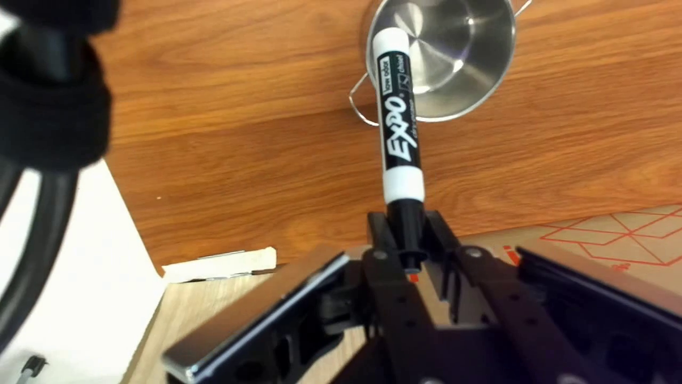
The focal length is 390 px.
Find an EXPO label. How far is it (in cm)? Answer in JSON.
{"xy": [397, 118], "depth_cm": 17.6}
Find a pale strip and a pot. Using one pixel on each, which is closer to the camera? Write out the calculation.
Pale strip: at (221, 265), depth ≈ 39.7 cm
Pot: at (463, 79), depth ≈ 29.2 cm
Compare the depths: 29.2 < 39.7
Closer: pot
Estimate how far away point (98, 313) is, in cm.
42.4
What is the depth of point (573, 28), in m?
0.31
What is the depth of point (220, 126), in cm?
33.4
